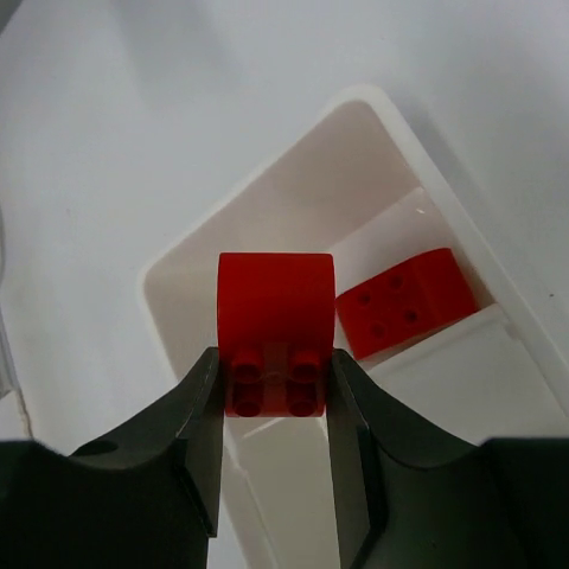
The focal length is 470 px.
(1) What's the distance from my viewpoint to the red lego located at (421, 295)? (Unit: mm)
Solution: Roughly 201 millimetres.
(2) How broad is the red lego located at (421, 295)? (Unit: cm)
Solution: About 3.4 centimetres across.
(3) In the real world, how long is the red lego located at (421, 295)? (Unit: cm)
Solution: I'd guess 5.8 centimetres.
